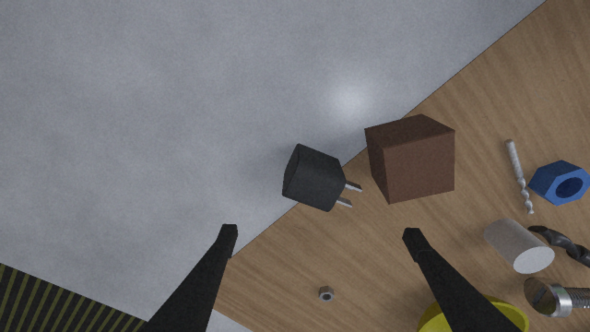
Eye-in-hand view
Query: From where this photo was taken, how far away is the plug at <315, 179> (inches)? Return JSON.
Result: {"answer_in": 5.1}
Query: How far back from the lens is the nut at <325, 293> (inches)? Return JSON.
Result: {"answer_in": 8.5}
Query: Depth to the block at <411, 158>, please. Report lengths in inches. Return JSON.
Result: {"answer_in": 4.9}
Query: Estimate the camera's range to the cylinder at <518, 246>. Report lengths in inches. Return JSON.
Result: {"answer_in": 6.5}
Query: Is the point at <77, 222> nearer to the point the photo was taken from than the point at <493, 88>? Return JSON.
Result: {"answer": false}
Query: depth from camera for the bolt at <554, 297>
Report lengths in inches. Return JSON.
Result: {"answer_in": 7.5}
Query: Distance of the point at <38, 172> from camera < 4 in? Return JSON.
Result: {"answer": false}
